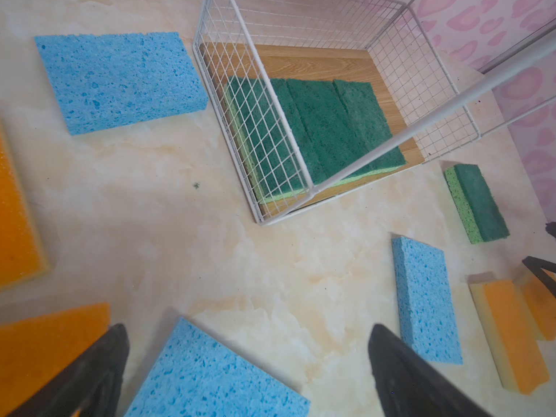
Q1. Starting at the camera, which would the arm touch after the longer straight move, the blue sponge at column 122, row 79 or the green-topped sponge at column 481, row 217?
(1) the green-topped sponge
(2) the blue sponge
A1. 1

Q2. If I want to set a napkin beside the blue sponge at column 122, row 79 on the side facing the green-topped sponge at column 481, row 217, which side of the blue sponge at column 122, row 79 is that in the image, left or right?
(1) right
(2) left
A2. 1

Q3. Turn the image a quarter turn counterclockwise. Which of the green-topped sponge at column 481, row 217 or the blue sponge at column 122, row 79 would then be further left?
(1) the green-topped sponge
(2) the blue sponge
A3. 2

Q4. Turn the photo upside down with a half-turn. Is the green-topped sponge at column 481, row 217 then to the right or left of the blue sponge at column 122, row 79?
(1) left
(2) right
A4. 1

